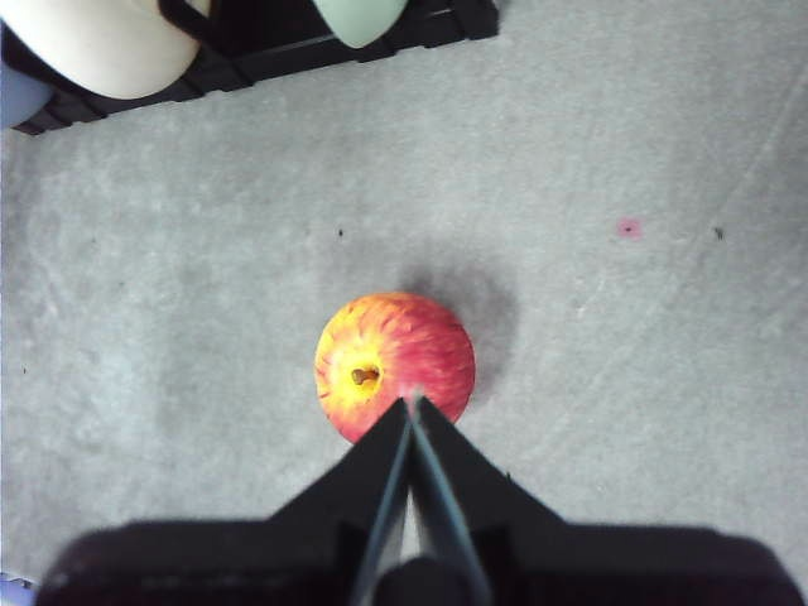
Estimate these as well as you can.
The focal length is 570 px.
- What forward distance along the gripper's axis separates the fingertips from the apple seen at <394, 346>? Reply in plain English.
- To be level with the apple seen at <394, 346>, the gripper must still advance 0.107 metres.
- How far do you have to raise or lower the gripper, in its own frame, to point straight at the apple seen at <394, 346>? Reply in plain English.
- The up/down offset of the apple seen at <394, 346> from the tool axis, in the gripper frame, is 0.035 metres down.
